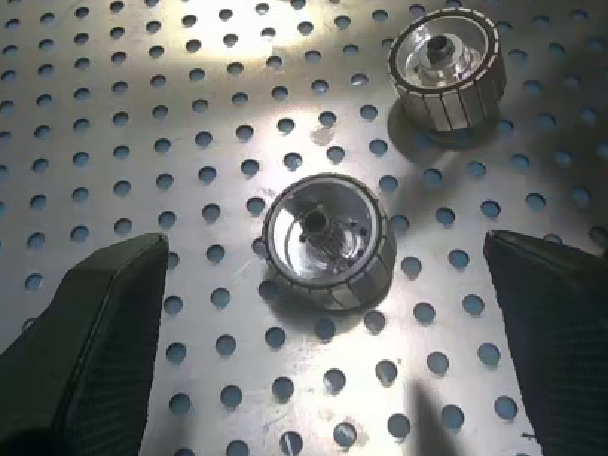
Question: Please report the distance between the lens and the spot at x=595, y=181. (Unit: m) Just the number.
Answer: 0.189

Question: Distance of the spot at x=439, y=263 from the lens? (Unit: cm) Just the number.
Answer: 17.9

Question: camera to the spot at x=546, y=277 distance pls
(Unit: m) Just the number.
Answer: 0.088

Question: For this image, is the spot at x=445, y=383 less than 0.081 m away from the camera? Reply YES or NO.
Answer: NO

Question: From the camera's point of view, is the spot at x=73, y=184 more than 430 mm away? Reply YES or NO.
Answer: NO

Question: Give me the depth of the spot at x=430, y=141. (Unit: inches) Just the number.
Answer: 7.8

